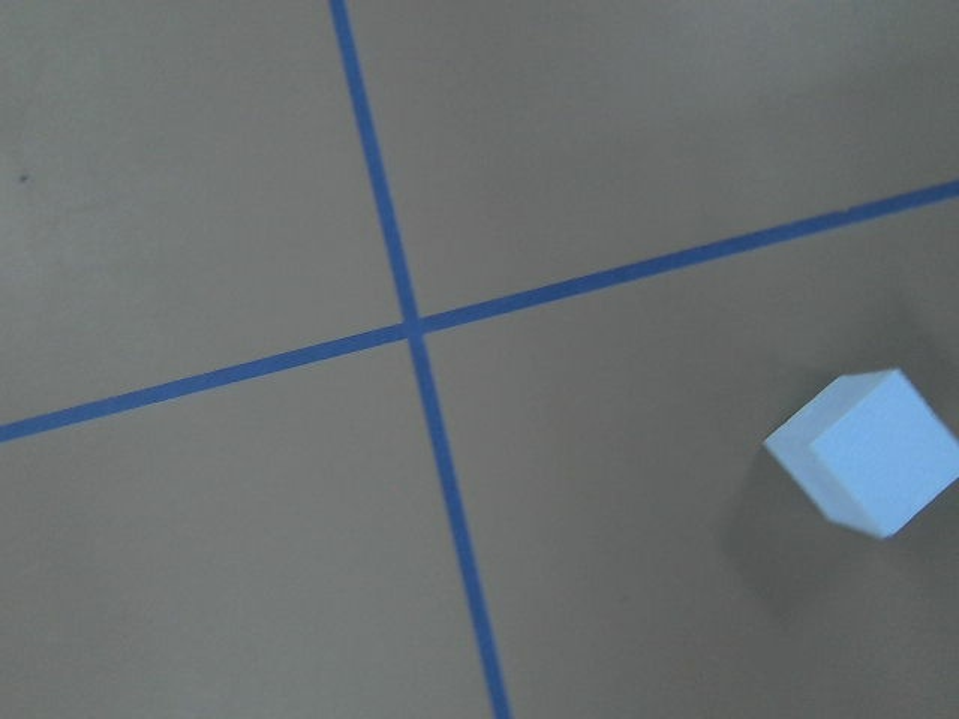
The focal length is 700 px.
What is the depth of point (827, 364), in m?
0.411
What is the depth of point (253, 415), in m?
0.417
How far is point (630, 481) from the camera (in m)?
0.409
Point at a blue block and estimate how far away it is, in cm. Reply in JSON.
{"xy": [866, 448], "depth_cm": 34.0}
